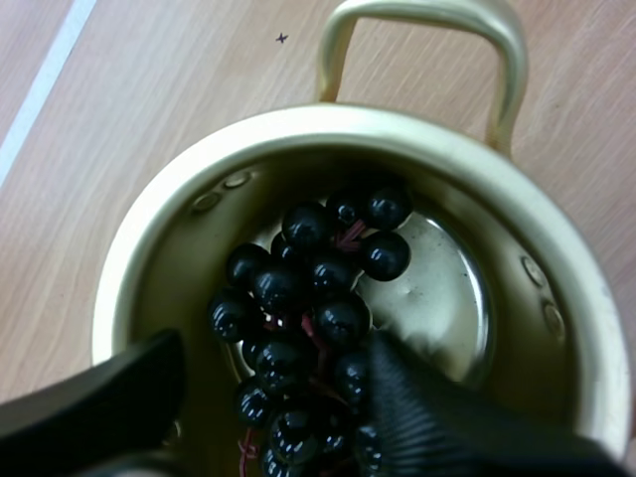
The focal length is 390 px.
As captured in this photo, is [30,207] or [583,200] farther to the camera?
[30,207]

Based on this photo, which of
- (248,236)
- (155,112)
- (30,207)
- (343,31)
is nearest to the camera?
(343,31)

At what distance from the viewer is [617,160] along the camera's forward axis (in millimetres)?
154

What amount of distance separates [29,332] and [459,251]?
249mm

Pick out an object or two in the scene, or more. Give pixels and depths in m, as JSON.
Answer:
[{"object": "pot", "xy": [149, 229], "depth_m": 0.124}, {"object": "grapes", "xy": [303, 293], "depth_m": 0.144}]

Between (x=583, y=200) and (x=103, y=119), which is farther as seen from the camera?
(x=103, y=119)

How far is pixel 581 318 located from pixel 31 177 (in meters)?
0.270

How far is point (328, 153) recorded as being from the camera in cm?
12.0

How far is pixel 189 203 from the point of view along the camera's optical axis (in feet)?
0.414

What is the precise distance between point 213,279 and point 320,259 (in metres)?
0.051

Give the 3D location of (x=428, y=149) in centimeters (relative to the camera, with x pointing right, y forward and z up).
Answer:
(2.8, 10.0, 2.4)

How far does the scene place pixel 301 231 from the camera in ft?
0.475

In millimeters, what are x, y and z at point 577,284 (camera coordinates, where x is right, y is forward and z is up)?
(64, 95, -11)

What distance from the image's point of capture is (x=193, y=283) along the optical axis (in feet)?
0.517

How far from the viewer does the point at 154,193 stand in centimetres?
12.0

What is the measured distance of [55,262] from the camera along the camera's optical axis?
0.222m

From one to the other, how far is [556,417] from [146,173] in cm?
20.5

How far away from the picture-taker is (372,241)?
0.148 meters
